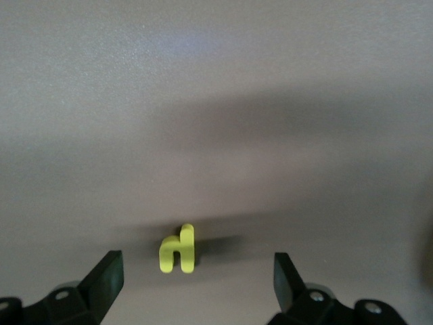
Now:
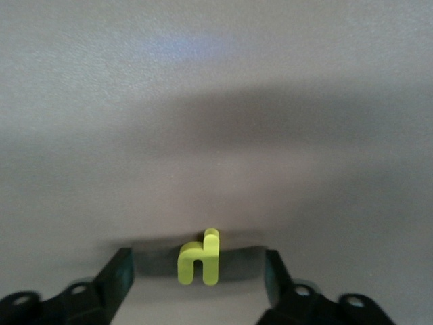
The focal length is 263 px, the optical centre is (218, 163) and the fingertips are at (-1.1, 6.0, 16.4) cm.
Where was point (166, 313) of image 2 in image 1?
[151, 297]
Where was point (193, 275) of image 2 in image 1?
[172, 265]
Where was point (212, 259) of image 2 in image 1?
[188, 250]
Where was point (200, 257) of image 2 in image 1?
[178, 249]
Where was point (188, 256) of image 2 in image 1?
[168, 248]
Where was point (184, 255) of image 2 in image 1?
[164, 247]
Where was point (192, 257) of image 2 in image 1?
[171, 249]
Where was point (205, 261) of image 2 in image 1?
[182, 252]
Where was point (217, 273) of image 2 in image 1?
[193, 262]
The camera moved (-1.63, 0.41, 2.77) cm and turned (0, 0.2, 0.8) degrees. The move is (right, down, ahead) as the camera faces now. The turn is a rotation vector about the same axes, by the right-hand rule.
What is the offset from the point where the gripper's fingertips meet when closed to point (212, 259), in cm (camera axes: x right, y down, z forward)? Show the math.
Same point in image 1: (188, 250)
Lens distortion: small
Without the rotation = (188, 250) rotated by (0, -0.2, -0.8) degrees = (188, 250)
Parallax in x = 188 - 212 = -24 px
Pixels from centre = 188 - 218 = -30 px
Depth = (focal length · move right - pixels from centre · move ahead) / parallax = (263 · (-1.63) - (-30) · 2.77) / (-24) = (-428.69 - (-83.1)) / (-24) = -345.59 / (-24) = 14.4 cm
Right of the camera = (x - centre x) · depth / focal length = (212 - 218) · 14.4 / 263 = -0.3 cm
Down from the camera = (y - centre y) · depth / focal length = (259 - 163) · 14.4 / 263 = 5.3 cm
Offset = (right, down, depth) - fingertips = (-0.3, 5.3, 14.4) - (-1.1, 6.0, 16.4) = (0.8, -0.7, -2.0) cm
Between the fingers? yes
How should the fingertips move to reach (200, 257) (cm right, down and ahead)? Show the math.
Same point in image 1: (178, 249)
Lens distortion: small
Without the rotation = (178, 249) rotated by (0, -0.2, -0.8) degrees = (178, 250)
Parallax in x = 178 - 200 = -22 px
Pixels from centre = 178 - 218 = -40 px
Depth = (focal length · move right - pixels from centre · move ahead) / parallax = (263 · (-1.63) - (-40) · 2.77) / (-22) = (-428.69 - (-110.8)) / (-22) = -317.89 / (-22) = 14.4 cm
Right of the camera = (x - centre x) · depth / focal length = (200 - 218) · 14.4 / 263 = -1.0 cm
Down from the camera = (y - centre y) · depth / focal length = (257 - 163) · 14.4 / 263 = 5.1 cm
Offset = (right, down, depth) - fingertips = (-1.0, 5.1, 14.4) - (-1.1, 6.0, 16.4) = (0.1, -0.9, -2.0) cm
Between the fingers? yes
